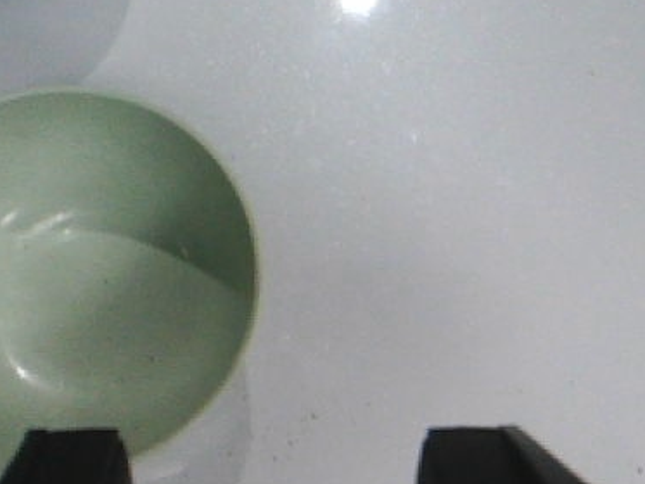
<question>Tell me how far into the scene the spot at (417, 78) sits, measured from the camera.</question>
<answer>Roughly 35.5 cm</answer>
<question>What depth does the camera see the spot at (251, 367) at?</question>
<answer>Roughly 32.0 cm</answer>
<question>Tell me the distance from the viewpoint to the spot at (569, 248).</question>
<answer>Roughly 33.8 cm</answer>
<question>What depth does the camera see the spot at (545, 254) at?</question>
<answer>Roughly 33.7 cm</answer>
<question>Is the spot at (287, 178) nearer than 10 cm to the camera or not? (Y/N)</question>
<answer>N</answer>
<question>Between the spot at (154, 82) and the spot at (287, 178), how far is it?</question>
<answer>Roughly 6.9 cm</answer>
